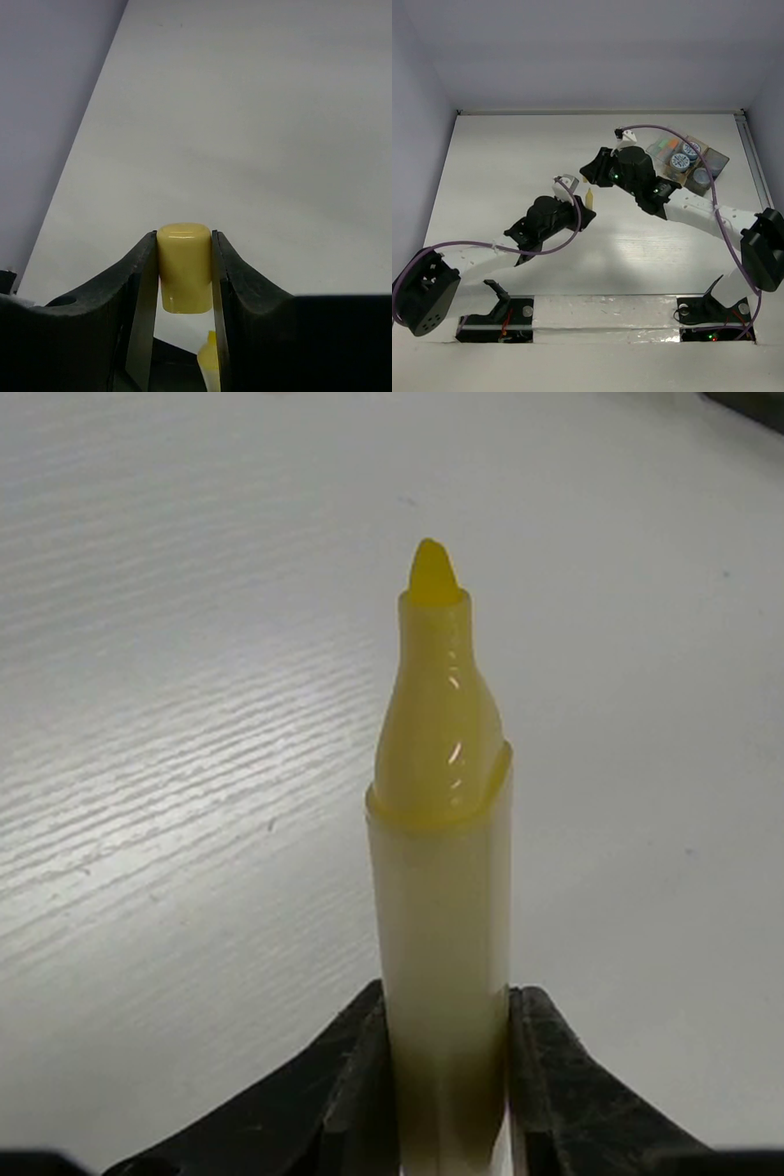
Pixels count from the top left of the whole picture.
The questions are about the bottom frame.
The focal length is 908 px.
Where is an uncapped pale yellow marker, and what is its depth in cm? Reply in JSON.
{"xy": [440, 844], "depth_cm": 9.3}
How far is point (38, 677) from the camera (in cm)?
23.5
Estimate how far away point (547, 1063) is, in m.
0.10
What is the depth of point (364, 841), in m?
0.26
